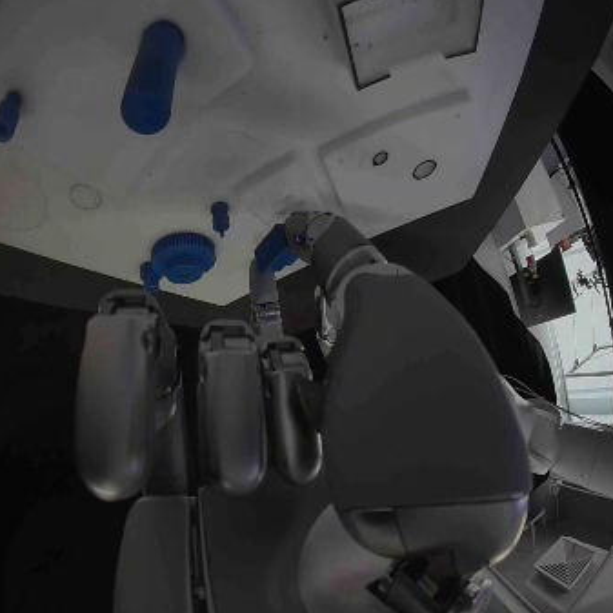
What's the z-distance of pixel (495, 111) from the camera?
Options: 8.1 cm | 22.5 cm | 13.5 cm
13.5 cm
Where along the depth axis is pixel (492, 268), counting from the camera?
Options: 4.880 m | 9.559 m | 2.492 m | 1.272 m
1.272 m
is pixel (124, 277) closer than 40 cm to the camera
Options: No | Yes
Yes
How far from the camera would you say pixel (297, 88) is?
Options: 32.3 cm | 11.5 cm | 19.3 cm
11.5 cm
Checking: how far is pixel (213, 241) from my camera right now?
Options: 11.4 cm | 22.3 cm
22.3 cm
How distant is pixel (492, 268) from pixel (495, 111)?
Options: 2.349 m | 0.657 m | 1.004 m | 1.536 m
1.536 m
